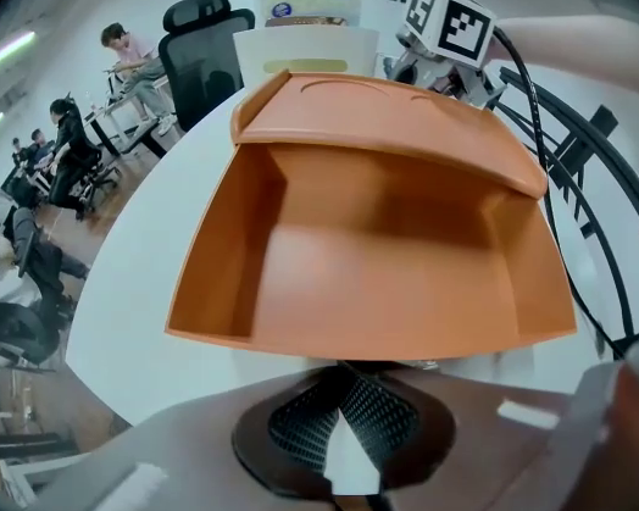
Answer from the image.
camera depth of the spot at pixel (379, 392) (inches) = 2.4
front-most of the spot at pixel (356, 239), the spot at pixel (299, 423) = spot at pixel (299, 423)
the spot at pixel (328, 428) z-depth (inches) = 3.4
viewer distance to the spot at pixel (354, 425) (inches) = 3.1
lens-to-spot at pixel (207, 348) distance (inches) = 4.9
